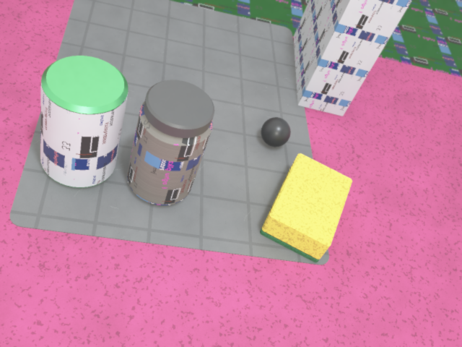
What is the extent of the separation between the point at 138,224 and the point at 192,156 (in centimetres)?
9.0

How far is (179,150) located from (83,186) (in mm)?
116

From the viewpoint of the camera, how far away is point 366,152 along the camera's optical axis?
67.8 centimetres

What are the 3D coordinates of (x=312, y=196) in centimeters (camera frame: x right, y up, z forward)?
(8.5, -2.4, 55.2)

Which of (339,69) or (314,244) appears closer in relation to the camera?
(314,244)

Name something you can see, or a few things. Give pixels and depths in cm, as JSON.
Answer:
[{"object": "can", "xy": [81, 120], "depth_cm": 44.8}, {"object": "ball", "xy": [276, 131], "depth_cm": 61.0}]

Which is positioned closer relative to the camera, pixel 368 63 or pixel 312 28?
pixel 368 63

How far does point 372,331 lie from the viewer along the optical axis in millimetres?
511

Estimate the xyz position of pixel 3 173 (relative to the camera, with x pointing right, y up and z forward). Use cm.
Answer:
(-22.0, 0.0, 51.1)

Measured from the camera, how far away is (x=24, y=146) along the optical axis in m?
0.538

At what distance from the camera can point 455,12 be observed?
109.51 inches

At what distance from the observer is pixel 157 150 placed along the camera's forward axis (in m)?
0.471

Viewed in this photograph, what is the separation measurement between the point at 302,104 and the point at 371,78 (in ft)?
0.514

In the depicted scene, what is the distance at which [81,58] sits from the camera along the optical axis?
47.8 centimetres

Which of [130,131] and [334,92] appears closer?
[130,131]

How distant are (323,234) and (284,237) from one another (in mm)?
39

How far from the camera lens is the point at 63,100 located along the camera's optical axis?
44.0cm

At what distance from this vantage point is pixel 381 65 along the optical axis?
0.820 meters
